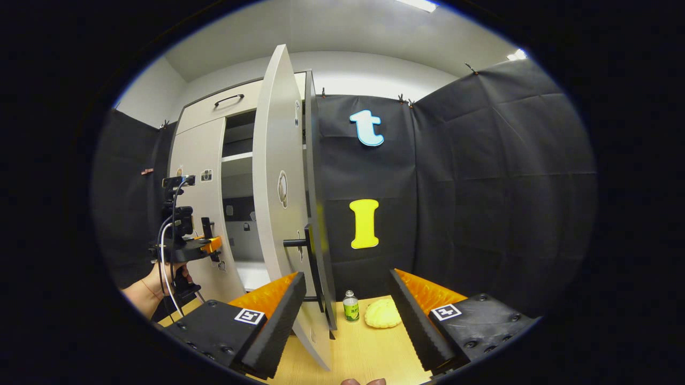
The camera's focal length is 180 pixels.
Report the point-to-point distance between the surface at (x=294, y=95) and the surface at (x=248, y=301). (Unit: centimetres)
35.8
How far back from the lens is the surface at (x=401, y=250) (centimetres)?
86.7
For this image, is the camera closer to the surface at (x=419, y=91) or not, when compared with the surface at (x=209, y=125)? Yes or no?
no
